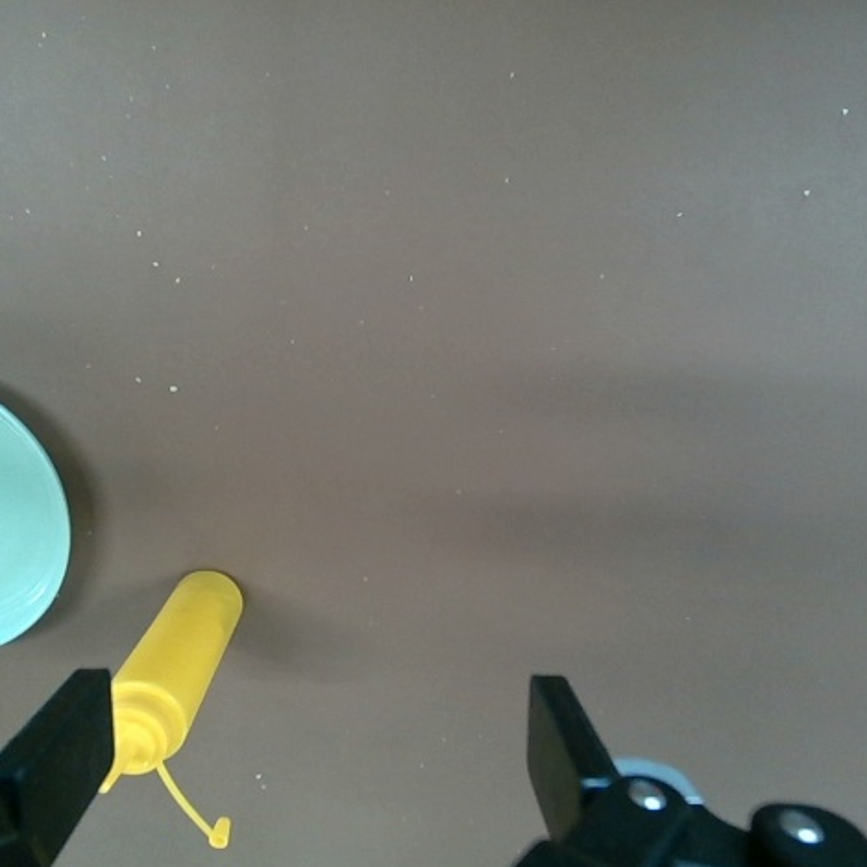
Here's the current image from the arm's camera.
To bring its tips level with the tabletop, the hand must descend 293 mm.
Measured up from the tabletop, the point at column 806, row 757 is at 0 mm.
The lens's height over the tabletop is 436 mm.
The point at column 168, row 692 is 124 mm above the tabletop.
